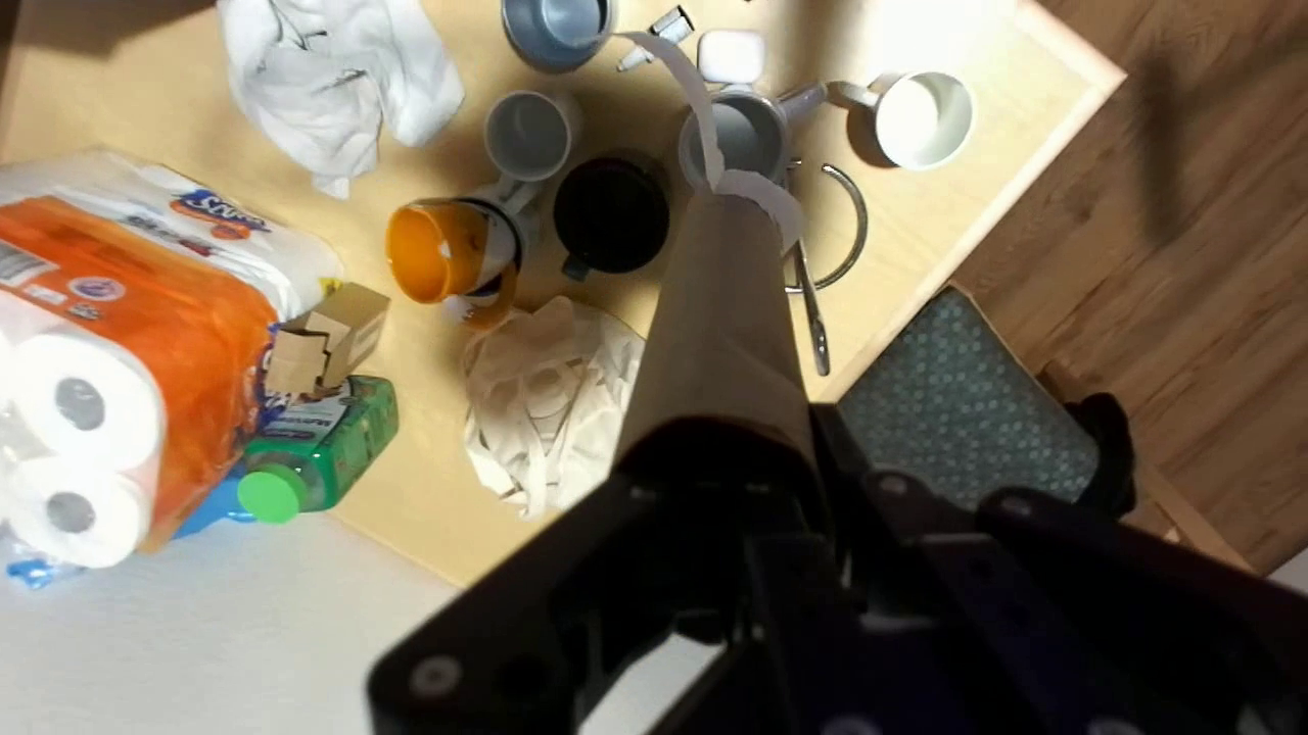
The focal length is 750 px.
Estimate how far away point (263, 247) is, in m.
0.72
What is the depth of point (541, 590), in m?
0.10
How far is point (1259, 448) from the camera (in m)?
1.59
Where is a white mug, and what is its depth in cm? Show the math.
Position in the image: (920, 103)
Edges: (903, 74), (910, 169)
Span in pixels = √((910 - 903)² + (169 - 74)²) = 95 px
Physical span ≈ 7.7 cm
Distance = focal length · physical span / span in pixels = 750 · 7.7 / 95 = 60.8 cm
